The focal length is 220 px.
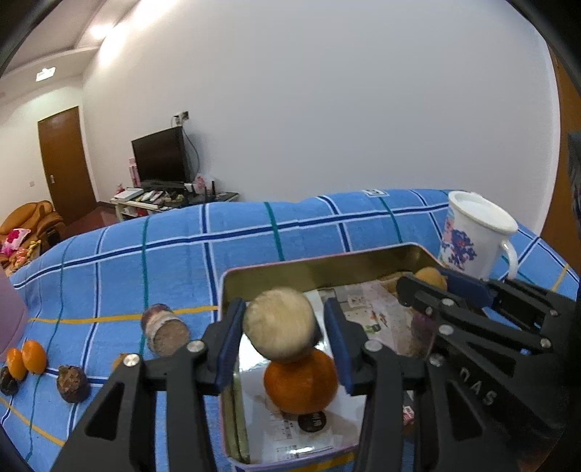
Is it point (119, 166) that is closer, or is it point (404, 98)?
point (404, 98)

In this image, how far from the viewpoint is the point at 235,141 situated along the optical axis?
130.2 cm

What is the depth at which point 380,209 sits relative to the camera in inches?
10.48

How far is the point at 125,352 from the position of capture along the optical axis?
0.155 meters

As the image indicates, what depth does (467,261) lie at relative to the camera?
18.1 cm

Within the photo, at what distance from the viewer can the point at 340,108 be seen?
93.7cm

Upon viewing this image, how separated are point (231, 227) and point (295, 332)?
0.179 meters

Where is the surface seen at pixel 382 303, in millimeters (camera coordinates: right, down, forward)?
(97, 54, 199)

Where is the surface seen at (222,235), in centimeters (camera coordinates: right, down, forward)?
(-6.8, -1.4, 23.8)

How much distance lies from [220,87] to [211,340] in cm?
156.0

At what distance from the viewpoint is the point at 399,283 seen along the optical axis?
134mm

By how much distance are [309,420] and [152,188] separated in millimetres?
2102

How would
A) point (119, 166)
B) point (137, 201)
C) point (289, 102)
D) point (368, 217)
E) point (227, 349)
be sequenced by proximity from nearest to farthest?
point (227, 349) → point (368, 217) → point (289, 102) → point (137, 201) → point (119, 166)

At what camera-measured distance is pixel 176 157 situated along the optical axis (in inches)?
55.66

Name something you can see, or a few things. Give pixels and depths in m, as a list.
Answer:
- metal tin (326, 264): 0.200 m
- orange (301, 381): 0.107 m
- blue checked towel (145, 261): 0.217 m

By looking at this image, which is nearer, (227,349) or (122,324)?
(227,349)

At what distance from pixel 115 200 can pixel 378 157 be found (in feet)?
7.456

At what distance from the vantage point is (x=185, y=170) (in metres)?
1.456
